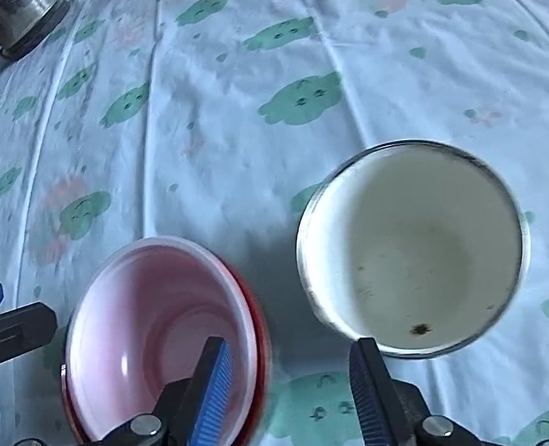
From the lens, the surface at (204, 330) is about 23 cm away.
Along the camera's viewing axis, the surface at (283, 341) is 22 cm out.
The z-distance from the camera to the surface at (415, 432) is 7 cm.
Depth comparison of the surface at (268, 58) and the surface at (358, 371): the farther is the surface at (268, 58).
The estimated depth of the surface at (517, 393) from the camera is 16 cm.
